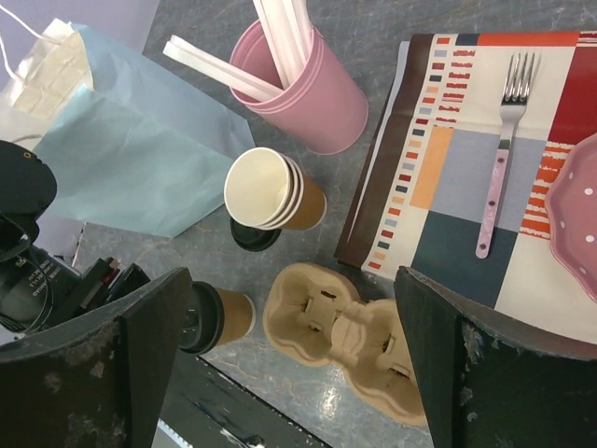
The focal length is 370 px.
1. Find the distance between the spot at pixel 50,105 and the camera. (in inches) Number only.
18.7
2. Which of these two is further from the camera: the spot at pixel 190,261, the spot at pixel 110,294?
spot at pixel 190,261
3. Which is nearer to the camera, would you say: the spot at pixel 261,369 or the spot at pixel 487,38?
spot at pixel 487,38
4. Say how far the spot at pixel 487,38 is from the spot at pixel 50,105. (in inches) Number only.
21.4
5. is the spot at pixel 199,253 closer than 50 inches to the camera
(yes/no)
yes
